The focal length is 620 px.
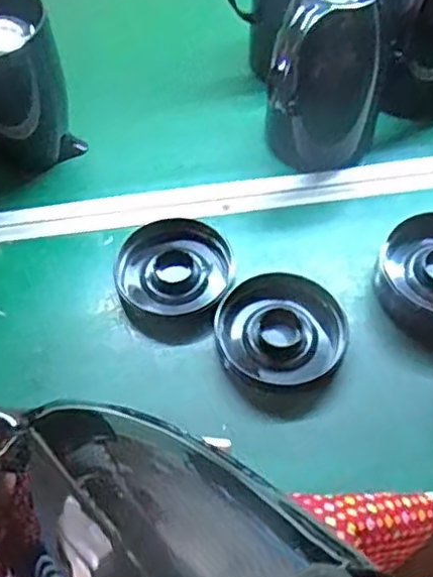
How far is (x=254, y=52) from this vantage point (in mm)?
819

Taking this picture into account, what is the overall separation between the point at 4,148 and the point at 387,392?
1.763ft

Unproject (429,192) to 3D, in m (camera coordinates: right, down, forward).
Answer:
(0.238, -0.109, 0.717)

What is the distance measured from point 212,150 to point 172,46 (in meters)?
0.256

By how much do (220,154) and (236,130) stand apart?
52 millimetres

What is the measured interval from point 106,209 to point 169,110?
0.226 m

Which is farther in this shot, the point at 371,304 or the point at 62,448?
the point at 371,304

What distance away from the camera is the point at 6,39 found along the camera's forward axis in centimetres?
64.8

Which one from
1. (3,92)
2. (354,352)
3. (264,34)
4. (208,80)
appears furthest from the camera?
(208,80)

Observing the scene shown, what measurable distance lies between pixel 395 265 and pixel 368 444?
18.8 cm

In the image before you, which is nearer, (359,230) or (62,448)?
(62,448)

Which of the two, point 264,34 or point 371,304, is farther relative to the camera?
point 264,34

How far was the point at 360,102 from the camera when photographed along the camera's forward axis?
2.306 feet

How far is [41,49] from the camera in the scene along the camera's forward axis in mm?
643

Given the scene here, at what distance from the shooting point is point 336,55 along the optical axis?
2.129ft

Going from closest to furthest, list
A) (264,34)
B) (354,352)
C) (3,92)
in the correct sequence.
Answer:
(354,352), (3,92), (264,34)

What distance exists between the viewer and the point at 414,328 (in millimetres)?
630

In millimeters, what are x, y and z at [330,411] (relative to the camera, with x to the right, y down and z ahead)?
(103, 111, 582)

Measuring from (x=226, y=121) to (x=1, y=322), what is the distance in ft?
1.296

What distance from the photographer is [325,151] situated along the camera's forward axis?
2.454ft

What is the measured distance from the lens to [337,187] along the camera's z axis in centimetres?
72.5

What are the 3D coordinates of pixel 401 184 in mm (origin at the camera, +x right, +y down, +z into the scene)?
(209, -120, 724)

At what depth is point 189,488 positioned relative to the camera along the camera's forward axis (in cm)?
32.3
